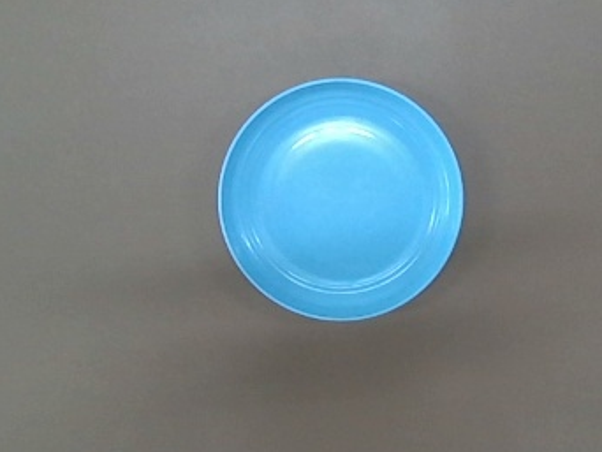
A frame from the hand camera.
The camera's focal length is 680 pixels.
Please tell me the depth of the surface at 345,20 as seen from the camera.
about 54.7 cm
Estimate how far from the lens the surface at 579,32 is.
about 53.7 cm
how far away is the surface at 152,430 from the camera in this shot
about 61.5 cm
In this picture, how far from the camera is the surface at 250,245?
about 56.6 cm
